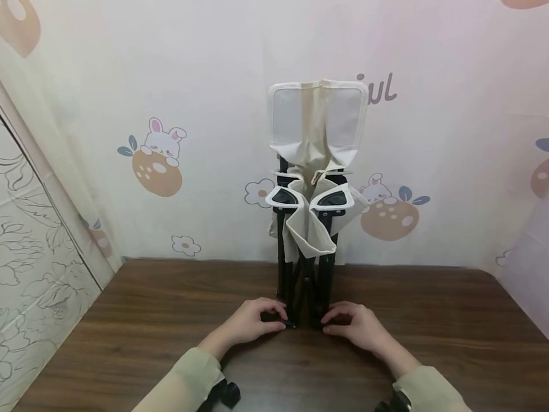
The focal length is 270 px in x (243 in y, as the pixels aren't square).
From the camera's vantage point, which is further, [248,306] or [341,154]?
[248,306]

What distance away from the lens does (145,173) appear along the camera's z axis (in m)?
0.61

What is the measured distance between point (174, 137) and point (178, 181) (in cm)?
11.8

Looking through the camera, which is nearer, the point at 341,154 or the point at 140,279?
the point at 341,154

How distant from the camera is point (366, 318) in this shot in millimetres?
522

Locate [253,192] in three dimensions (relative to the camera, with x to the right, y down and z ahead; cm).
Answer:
(-5.0, -3.5, 63.4)

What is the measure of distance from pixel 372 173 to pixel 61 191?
663mm

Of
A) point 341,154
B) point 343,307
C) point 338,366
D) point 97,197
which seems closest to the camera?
point 341,154

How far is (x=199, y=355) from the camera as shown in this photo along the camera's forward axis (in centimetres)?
45.7

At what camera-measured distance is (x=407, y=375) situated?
43.7cm

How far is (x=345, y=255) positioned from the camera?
72.9 cm

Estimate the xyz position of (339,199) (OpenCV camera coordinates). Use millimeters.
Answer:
(98, -11, 408)

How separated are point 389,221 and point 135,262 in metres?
0.72

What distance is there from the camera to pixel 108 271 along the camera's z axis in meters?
0.71

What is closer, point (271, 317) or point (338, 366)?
point (338, 366)

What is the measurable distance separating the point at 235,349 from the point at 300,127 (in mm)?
490

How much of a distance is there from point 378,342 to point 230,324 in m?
0.27

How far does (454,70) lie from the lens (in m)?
0.52

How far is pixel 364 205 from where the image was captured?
45.4 centimetres

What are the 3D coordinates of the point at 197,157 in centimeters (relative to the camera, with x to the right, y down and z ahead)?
(-16.8, -11.7, 57.4)

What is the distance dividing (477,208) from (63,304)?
92.7 centimetres

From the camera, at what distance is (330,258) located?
0.52m

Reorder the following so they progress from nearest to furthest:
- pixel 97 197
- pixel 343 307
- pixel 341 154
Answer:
pixel 341 154, pixel 343 307, pixel 97 197
